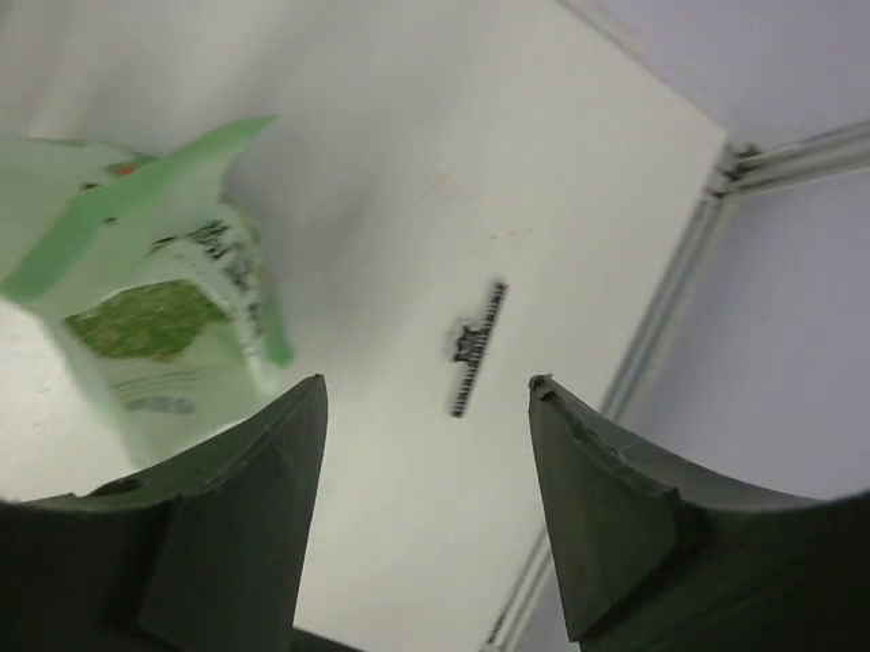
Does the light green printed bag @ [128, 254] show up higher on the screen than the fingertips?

Yes

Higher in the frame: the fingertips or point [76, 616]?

The fingertips

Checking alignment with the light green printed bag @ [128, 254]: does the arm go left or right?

Left

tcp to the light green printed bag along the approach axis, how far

101 millimeters

